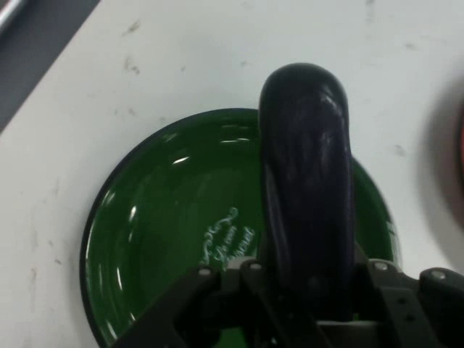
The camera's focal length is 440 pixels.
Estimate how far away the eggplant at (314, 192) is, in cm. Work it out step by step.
Real span ~ 3.0 cm
Endpoints: (264, 194), (352, 191)
Span in pixels = sqrt((352 - 264)**2 + (194 - 191)**2) = 88 px
Distance = focal length * real span / span in pixels = 440 * 3.0 / 88 = 15.0 cm
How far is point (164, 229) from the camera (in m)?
0.34
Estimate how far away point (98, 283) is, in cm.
30.9
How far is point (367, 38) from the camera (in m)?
0.40
